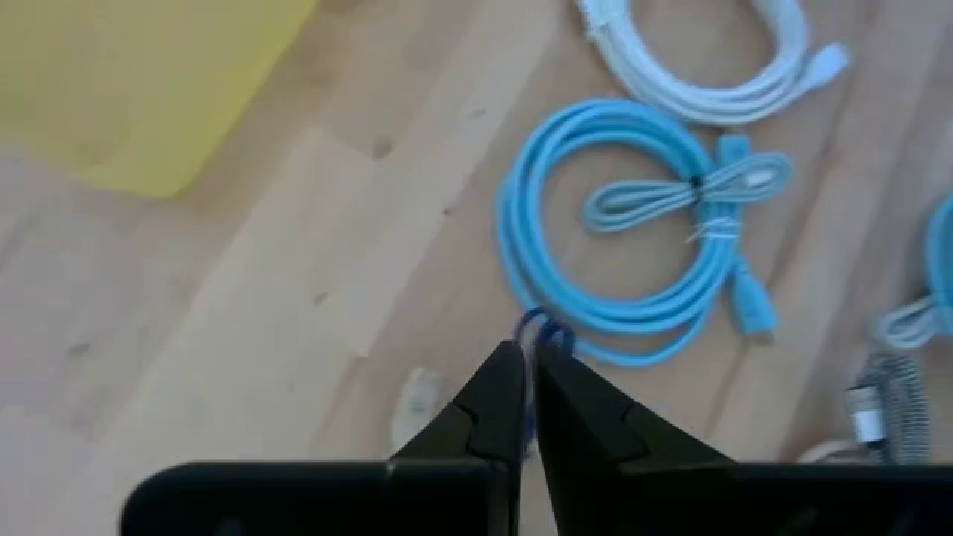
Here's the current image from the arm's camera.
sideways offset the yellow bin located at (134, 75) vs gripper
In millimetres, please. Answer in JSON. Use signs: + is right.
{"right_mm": -192}

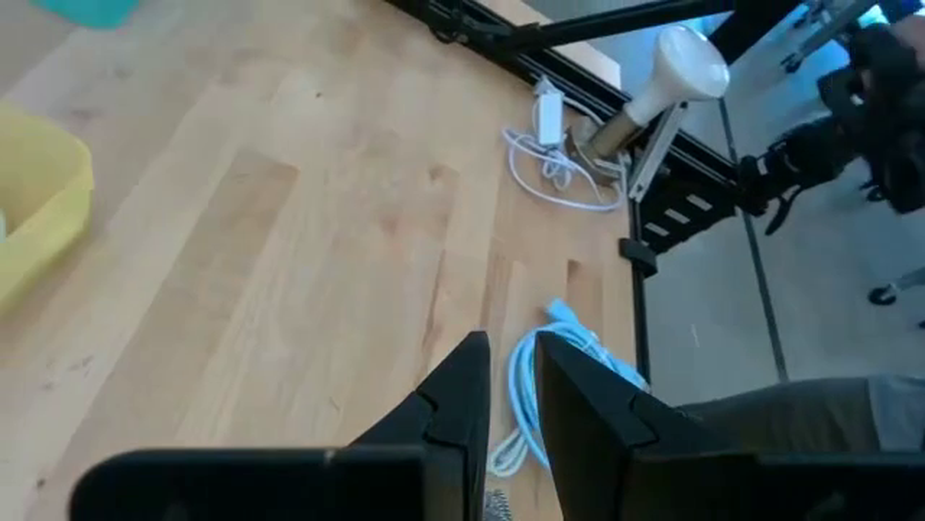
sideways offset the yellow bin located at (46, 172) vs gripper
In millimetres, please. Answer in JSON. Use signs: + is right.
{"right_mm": -260}

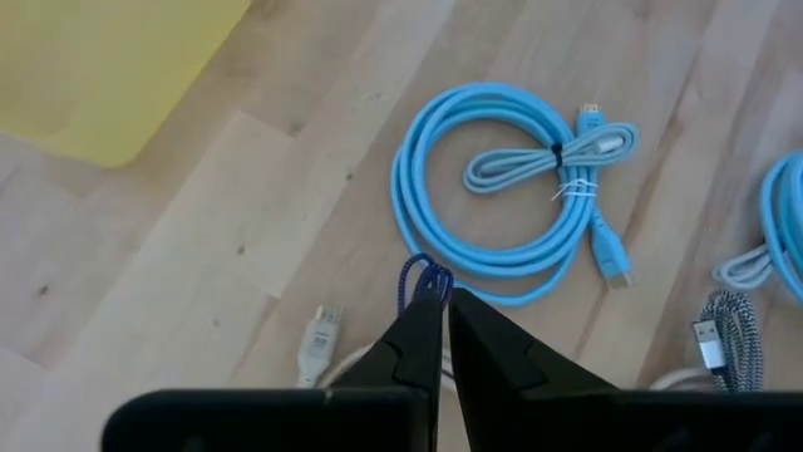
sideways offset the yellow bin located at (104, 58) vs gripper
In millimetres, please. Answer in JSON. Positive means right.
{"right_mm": -208}

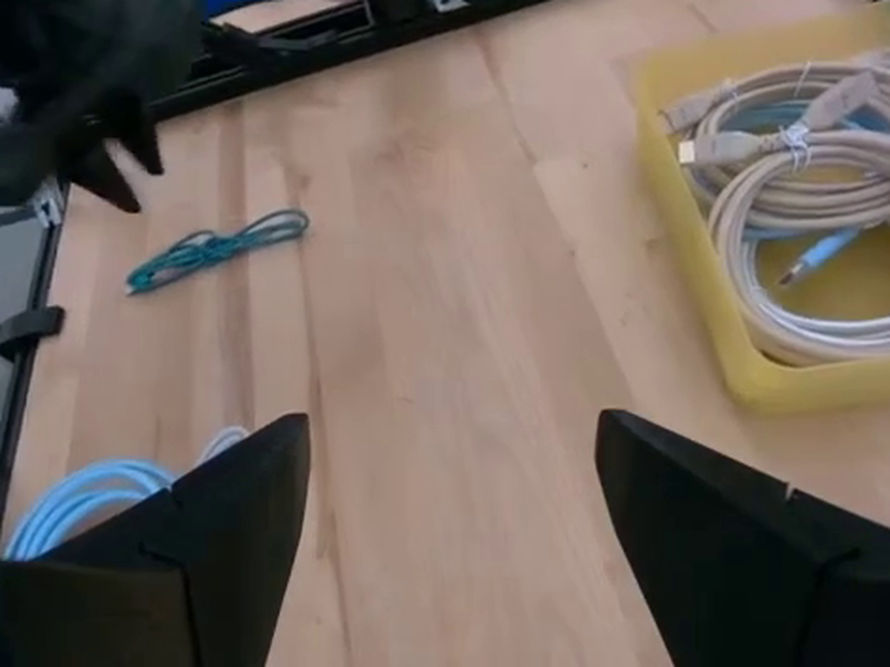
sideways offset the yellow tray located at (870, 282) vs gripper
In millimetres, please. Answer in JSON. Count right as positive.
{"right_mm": 277}

